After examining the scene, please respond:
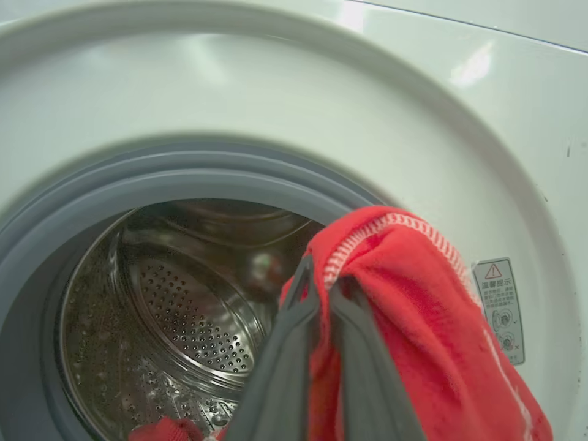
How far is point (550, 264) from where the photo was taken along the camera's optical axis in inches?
6.47

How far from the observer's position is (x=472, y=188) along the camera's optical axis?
15.8 centimetres

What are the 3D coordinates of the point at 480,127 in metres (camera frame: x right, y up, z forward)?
(0.098, 0.049, 0.146)

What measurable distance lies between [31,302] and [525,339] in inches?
12.50

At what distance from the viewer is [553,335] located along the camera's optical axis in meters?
0.175

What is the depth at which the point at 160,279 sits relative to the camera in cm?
45.3

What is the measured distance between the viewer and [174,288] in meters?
0.457

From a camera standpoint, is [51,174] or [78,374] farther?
[78,374]

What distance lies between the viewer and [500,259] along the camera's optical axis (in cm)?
16.8

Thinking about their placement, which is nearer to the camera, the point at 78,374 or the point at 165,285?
the point at 78,374

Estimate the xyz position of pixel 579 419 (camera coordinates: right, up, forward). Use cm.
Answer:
(19.0, -13.4, 17.5)

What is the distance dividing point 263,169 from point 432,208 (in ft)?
0.314

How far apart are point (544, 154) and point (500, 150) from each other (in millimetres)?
24

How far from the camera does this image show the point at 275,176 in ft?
0.513

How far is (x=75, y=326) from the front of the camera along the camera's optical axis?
0.906ft

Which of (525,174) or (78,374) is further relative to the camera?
(78,374)

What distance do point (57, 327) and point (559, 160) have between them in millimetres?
363
